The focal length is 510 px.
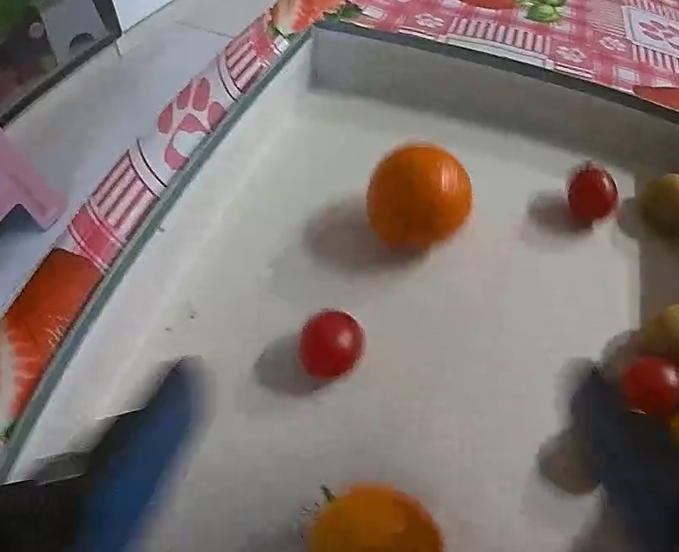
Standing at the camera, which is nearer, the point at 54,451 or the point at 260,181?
the point at 54,451

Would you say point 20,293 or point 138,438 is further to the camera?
point 20,293

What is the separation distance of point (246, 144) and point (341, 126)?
0.175 ft

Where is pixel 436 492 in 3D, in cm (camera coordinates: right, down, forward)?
(2.9, 6.9, 15.0)

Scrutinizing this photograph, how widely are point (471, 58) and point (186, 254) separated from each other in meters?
0.160

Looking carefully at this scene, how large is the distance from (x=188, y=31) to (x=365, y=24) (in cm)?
126.7

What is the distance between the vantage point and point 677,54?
0.939 feet

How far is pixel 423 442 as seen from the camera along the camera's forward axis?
159mm

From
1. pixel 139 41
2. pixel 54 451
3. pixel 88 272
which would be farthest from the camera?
pixel 139 41

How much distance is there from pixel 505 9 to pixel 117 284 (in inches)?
12.44

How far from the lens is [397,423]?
0.164 m

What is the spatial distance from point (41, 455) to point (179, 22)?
1.539 m

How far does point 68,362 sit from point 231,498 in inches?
2.66

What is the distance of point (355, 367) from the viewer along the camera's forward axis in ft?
0.576

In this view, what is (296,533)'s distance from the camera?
0.144 metres

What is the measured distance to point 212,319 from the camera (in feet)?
0.621

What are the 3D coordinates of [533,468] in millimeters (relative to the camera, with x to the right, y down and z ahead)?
(62, 64, 151)

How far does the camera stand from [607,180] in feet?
0.635

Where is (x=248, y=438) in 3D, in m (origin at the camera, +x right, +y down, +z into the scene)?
(-0.031, 0.054, 0.163)

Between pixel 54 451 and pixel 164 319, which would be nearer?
pixel 54 451

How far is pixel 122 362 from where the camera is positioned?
175mm

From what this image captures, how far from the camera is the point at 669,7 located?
33.3cm

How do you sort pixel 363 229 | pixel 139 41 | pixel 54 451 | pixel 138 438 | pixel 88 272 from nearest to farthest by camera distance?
pixel 138 438
pixel 54 451
pixel 88 272
pixel 363 229
pixel 139 41
